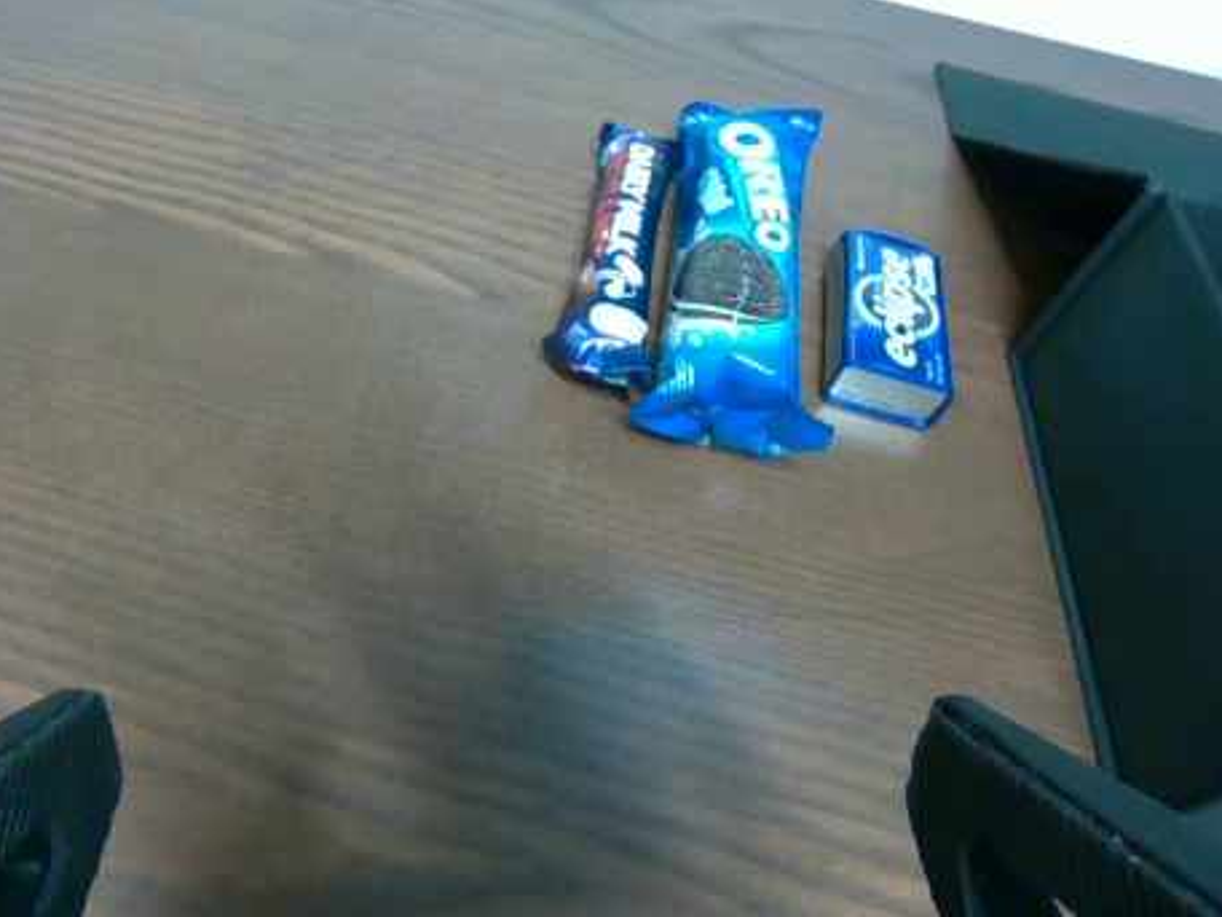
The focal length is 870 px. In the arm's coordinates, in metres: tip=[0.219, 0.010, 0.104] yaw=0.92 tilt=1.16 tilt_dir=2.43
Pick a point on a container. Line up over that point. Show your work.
Container: at (1196, 489)
Where the gripper would land: below the image
Gap right in the image ≈ 0.194 m
Gap up in the image ≈ 0.101 m
Image right, in the arm's axes = (cos(yaw), sin(yaw)) = (cos(0.92), sin(0.92)) = (0.606, 0.796)
Image up, in the arm's axes = (-sin(yaw), cos(yaw)) = (-0.796, 0.606)
Move = gap right * image right + gap up * image up = 0.194 * (0.606, 0.796) + 0.101 * (-0.796, 0.606) = (0.037, 0.216) m
Goal = tip + move = (0.219, 0.010) + (0.037, 0.216) = (0.256, 0.226) m
Distance to move = sqrt(0.037^2 + 0.216^2) = 0.219 m
Already lined up (within 0.02 m)? 0.219 >= 0.02, so no
